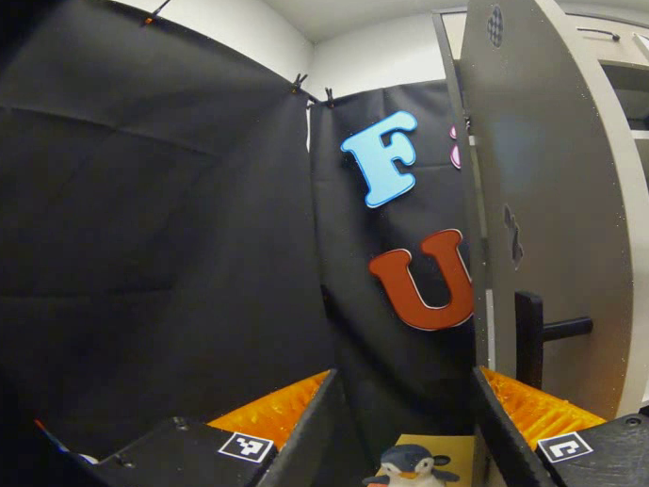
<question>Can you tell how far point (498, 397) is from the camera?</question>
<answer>9.4 cm</answer>
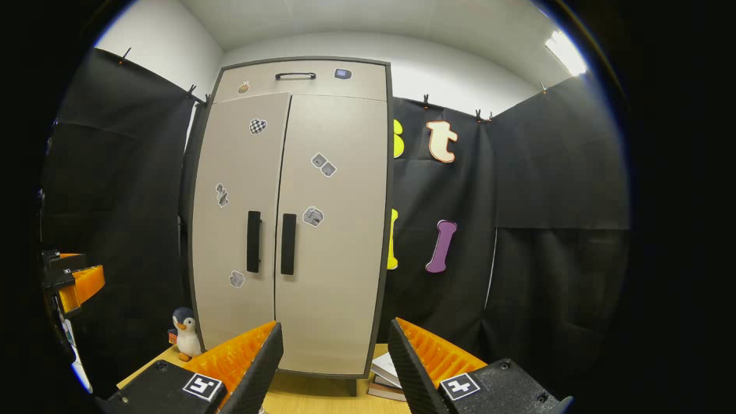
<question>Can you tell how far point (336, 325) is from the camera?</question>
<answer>49.3 cm</answer>
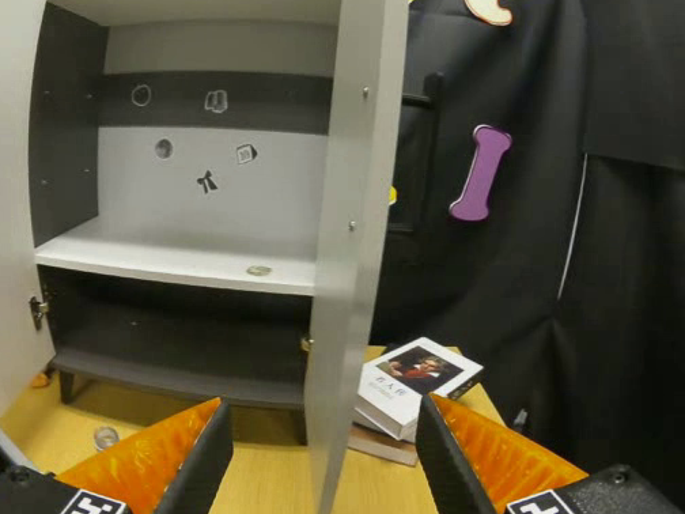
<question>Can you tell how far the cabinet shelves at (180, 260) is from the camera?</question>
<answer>54.0 cm</answer>
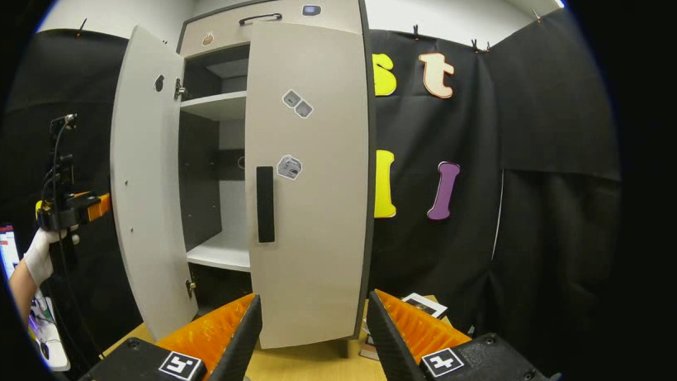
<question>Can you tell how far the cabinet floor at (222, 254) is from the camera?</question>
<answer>62.6 cm</answer>
